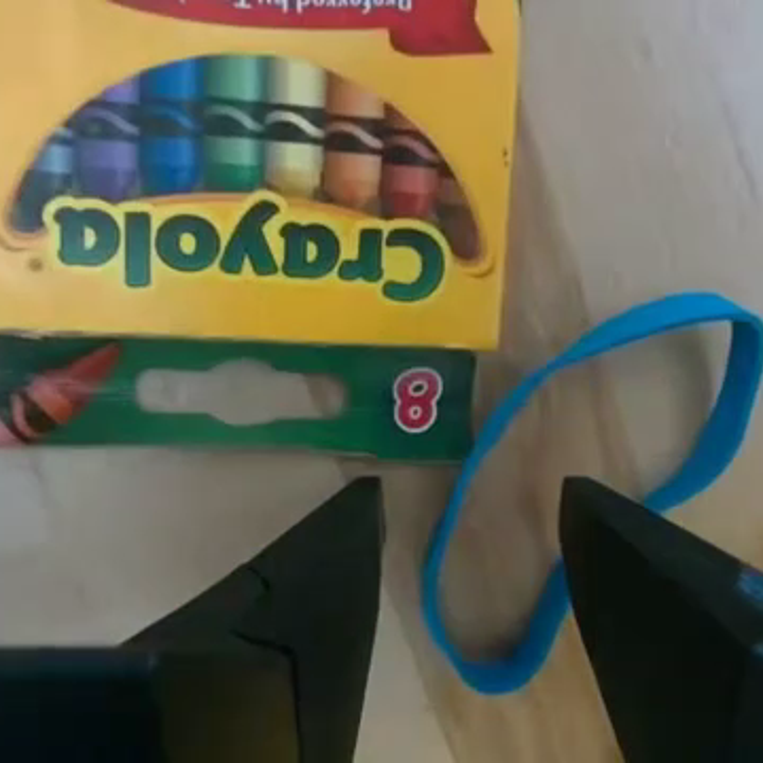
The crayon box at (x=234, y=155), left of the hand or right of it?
Left

